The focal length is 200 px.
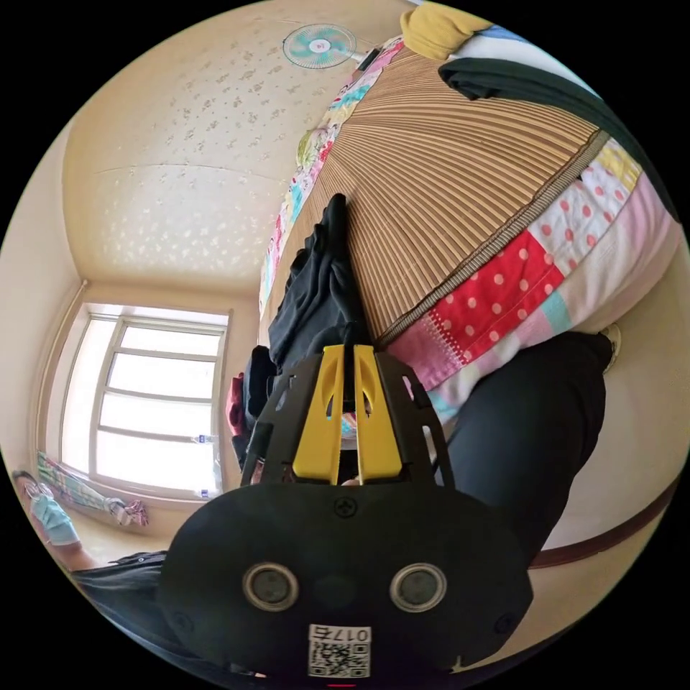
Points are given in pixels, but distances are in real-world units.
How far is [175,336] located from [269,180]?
2.016 m

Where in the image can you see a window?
(144, 402)

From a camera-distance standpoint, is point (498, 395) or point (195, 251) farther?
point (195, 251)

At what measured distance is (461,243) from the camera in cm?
16.3

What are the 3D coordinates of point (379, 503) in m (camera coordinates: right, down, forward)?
(0.009, 0.041, 0.044)

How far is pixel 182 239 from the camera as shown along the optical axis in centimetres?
142.9

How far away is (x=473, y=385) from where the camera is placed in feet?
0.561

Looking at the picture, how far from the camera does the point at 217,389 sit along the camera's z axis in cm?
182.3

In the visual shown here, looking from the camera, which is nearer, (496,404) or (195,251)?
(496,404)

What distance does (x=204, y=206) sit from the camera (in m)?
1.238

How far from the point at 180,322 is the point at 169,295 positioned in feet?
1.212

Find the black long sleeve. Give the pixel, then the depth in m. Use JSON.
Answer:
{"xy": [320, 295], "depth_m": 0.365}

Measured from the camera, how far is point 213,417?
1.708 meters

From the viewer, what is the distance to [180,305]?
6.147 ft

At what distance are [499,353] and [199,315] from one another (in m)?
2.646

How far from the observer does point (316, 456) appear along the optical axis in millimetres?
63

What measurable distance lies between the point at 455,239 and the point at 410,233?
0.235 feet

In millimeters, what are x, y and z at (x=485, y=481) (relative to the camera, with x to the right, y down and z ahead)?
(134, 124, 140)

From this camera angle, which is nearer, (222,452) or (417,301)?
(417,301)
